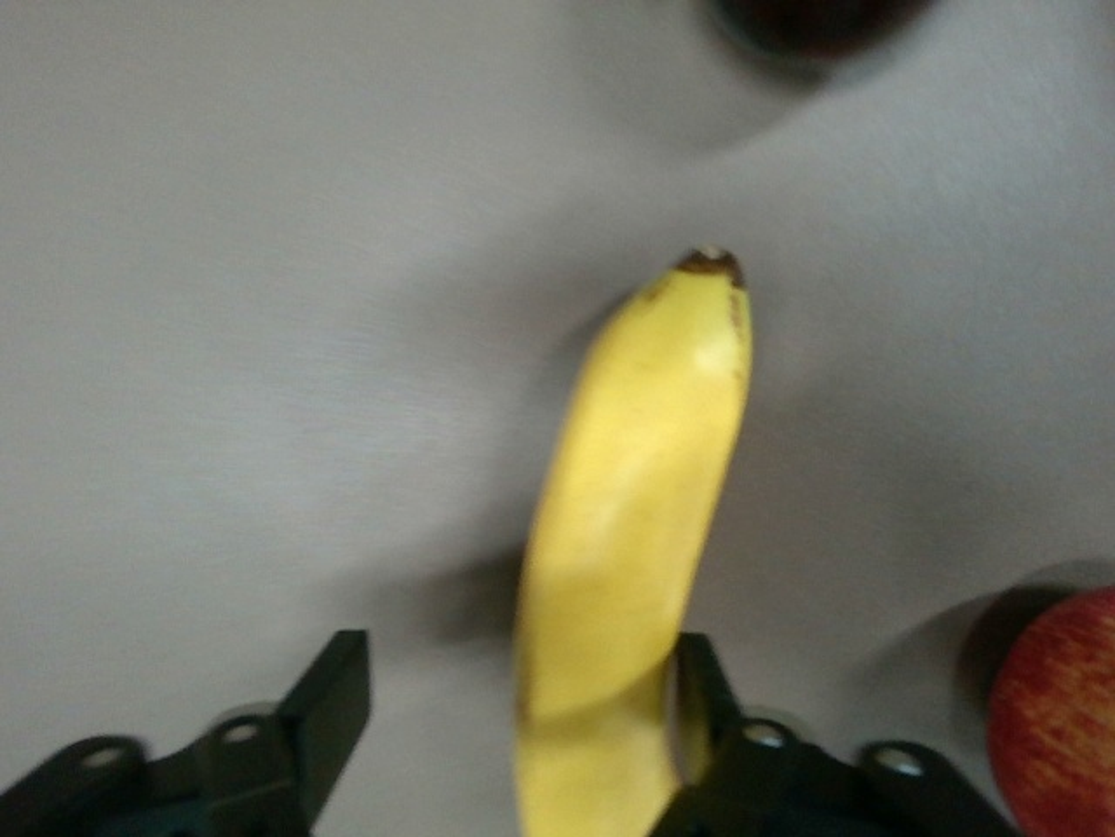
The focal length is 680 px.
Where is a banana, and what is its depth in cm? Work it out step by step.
Location: (624, 510)
Edges: (532, 526), (699, 556)
Size in the image = sqrt((699 - 532)**2 + (556 - 526)**2) = 170 px
Actual size ~ 3.6 cm
Depth = focal length * actual size / size in the image = 680 * 3.6 / 170 = 14.4 cm
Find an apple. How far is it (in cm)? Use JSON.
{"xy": [1051, 705], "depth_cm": 14.1}
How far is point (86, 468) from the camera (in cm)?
17.6
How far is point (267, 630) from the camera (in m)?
0.180
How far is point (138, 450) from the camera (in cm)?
17.5
